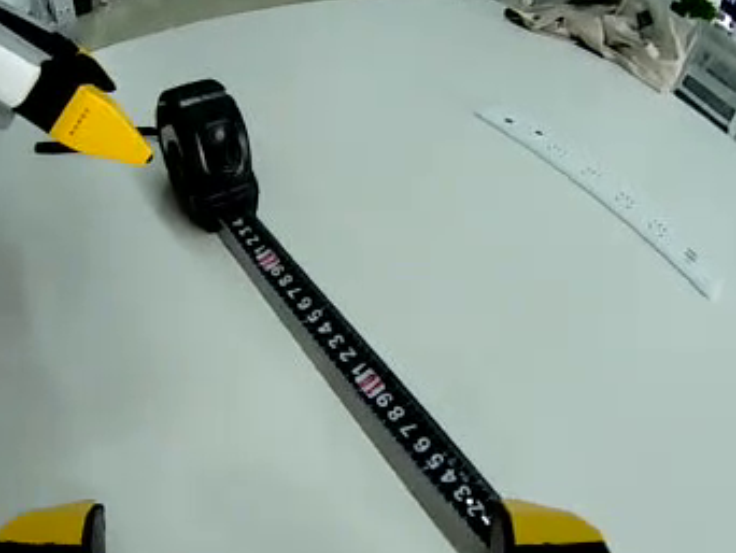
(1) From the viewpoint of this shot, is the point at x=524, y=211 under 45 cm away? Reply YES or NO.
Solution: YES
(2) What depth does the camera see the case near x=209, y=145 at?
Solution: About 25 cm
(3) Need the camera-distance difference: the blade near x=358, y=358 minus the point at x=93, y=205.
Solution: About -7 cm
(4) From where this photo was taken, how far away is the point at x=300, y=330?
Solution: About 24 cm
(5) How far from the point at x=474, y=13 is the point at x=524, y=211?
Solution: About 65 cm
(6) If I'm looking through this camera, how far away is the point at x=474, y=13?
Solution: About 79 cm
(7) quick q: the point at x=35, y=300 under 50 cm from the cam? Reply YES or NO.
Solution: YES
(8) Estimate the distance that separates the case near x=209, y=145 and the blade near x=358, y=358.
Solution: About 15 cm
